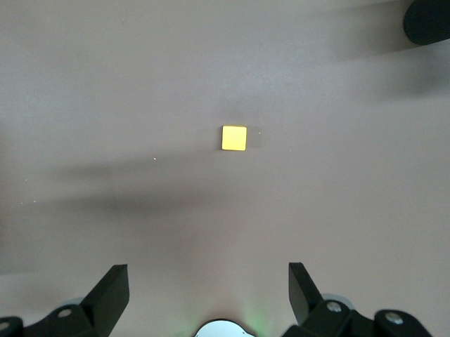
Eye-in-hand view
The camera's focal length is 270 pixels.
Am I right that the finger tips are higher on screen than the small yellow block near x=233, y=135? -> No.
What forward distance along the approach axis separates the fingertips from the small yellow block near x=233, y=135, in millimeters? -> About 417 mm along the axis.
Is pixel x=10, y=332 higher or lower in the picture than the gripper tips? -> In the picture, pixel x=10, y=332 appears lower than the gripper tips.
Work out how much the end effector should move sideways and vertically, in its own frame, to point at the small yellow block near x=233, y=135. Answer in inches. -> You'd move 1.2 in right and 3.3 in up.
